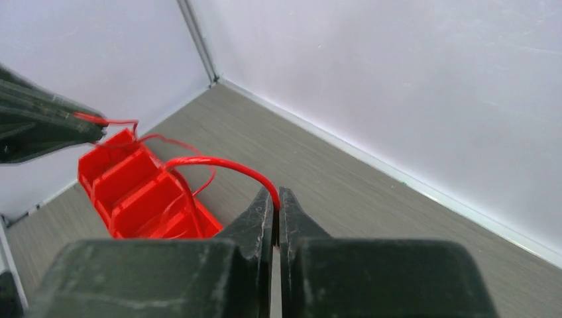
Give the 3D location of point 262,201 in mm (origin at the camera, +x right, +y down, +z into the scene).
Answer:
(-8, 17, 119)

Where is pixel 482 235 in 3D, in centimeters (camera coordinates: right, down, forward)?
(37.0, 14.0, 52.4)

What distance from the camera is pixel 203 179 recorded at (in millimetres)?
718

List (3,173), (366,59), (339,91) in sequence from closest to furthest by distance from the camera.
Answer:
(366,59) → (339,91) → (3,173)

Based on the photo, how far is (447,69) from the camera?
16.81 inches

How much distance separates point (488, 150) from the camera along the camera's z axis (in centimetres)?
46.5

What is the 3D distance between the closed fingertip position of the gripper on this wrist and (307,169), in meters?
0.539

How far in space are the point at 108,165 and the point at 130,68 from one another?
28.9 cm

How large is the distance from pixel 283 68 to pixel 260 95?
0.191m

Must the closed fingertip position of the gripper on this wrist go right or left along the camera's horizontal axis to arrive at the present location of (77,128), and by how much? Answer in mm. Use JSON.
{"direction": "left", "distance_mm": 140}

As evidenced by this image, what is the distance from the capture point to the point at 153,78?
0.889 meters

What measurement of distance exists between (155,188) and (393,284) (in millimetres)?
668

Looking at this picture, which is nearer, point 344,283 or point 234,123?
point 344,283

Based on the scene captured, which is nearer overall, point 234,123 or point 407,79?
point 407,79

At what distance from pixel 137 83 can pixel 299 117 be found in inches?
19.73

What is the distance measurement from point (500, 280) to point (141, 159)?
30.66 inches

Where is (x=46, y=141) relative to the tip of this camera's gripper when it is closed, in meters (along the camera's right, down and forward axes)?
(-0.169, -0.030, 0.058)

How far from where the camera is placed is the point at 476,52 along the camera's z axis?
38.5 centimetres

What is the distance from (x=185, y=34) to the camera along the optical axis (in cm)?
89.3

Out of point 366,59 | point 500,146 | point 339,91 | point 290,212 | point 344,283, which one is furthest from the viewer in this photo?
point 339,91

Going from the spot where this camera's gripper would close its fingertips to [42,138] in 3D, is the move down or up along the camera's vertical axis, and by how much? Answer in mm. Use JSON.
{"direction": "up", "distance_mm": 33}

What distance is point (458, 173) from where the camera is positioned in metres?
0.537

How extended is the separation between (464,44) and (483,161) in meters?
0.207

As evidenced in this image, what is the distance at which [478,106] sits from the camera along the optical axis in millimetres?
429

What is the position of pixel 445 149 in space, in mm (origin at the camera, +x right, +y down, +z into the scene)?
(299, -20, 524)

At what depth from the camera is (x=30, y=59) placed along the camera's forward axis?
0.660 metres

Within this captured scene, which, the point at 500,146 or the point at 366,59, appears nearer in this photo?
the point at 500,146
